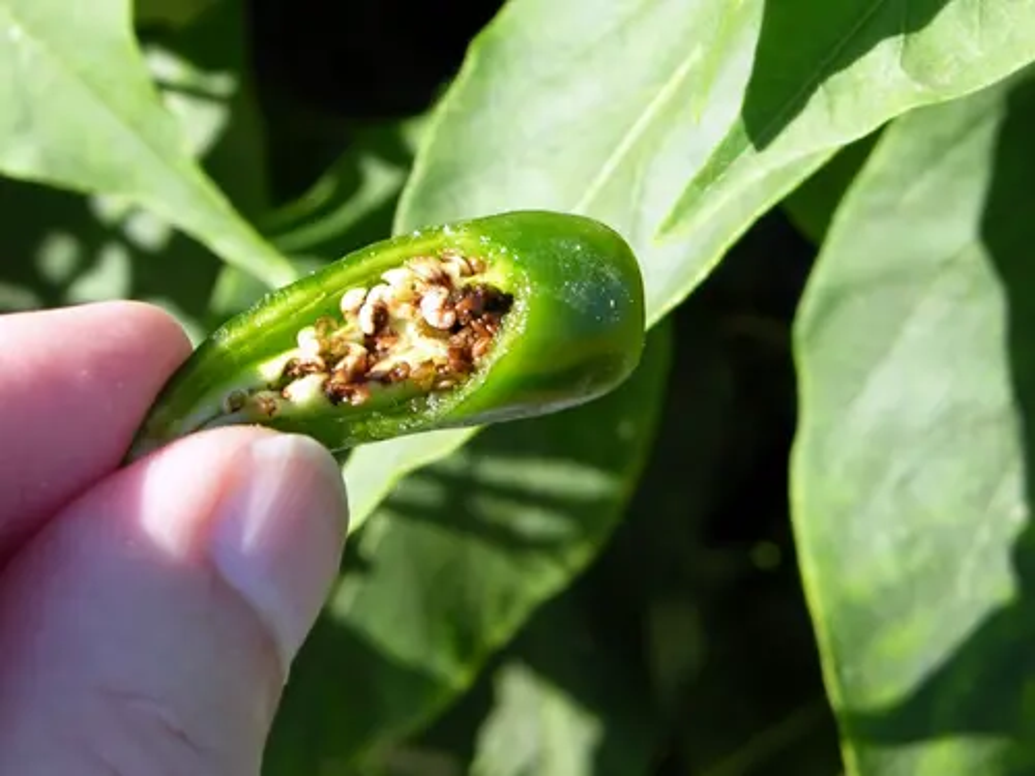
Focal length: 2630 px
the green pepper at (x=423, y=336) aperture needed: 15 mm
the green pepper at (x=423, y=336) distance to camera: 201 mm
